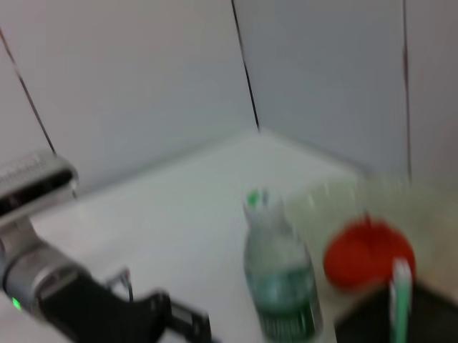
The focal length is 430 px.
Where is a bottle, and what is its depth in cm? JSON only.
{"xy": [279, 286], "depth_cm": 36.1}
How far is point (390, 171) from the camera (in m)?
0.639
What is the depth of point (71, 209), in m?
0.793
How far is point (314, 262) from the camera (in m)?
0.516
